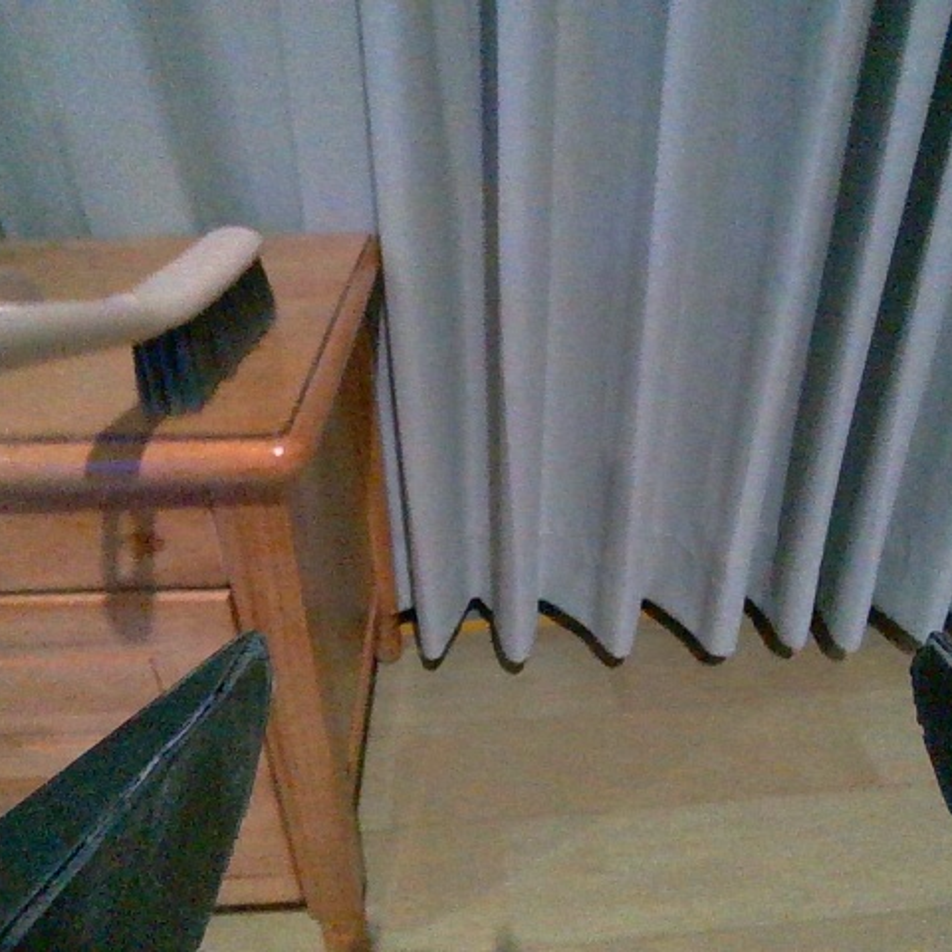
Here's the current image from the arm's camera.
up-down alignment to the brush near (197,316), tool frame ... Down 6.7cm
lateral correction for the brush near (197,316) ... Left 18.8cm
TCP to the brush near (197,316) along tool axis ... 34.6cm
